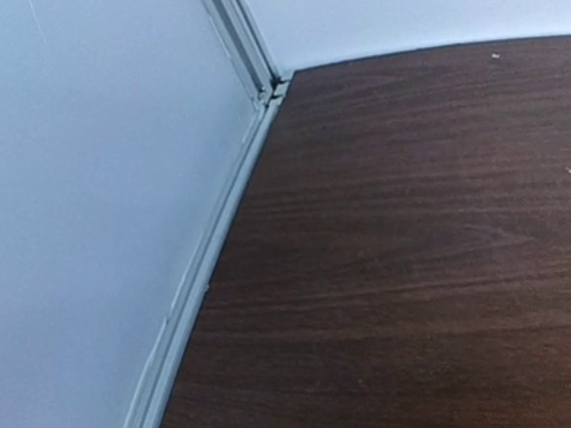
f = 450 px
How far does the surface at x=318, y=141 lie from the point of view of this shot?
Around 0.357 m.

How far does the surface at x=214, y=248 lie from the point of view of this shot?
Around 0.316 m.

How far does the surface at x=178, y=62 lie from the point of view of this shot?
Around 0.380 m.

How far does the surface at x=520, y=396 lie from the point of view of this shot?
Around 0.171 m.

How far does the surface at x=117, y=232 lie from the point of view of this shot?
Around 0.295 m.

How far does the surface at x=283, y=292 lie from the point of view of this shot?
Around 0.266 m.

